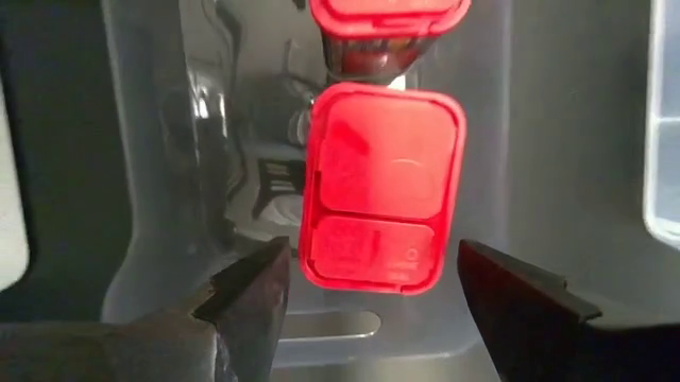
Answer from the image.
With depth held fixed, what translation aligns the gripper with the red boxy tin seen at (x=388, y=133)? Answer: 0.3 cm to the right and 3.6 cm up in the gripper frame.
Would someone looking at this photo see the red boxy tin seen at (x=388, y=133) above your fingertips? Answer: Yes.
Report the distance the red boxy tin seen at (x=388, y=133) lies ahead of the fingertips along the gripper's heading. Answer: The red boxy tin seen at (x=388, y=133) is 0.8 cm ahead.
